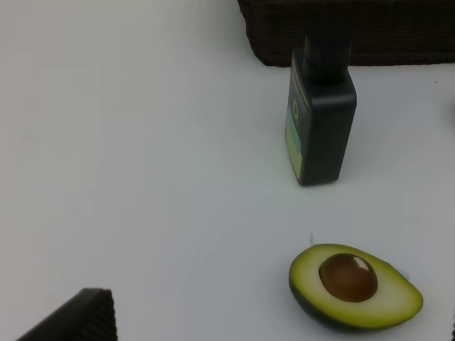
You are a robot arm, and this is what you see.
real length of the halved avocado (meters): 0.09
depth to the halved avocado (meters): 0.36
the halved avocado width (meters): 0.06
